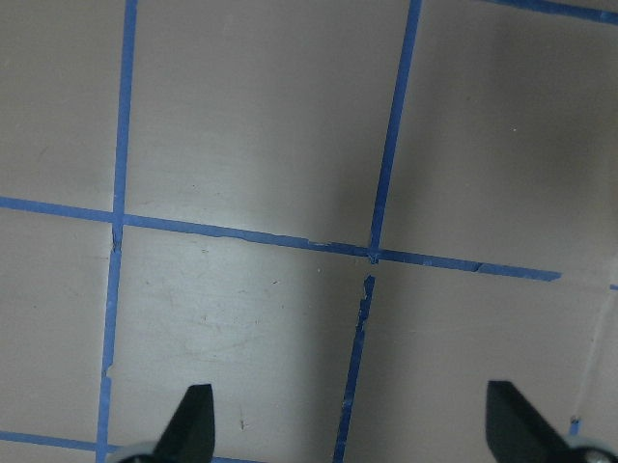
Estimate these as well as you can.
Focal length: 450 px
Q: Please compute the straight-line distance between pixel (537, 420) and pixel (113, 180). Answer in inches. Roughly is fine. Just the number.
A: 15
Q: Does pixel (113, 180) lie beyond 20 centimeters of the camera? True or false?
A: True
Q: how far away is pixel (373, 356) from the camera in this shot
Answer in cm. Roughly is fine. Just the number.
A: 44
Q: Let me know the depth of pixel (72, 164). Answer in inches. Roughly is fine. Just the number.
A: 16
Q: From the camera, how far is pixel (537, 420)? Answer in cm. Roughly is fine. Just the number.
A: 12
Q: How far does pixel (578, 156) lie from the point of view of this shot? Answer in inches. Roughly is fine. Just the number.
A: 16
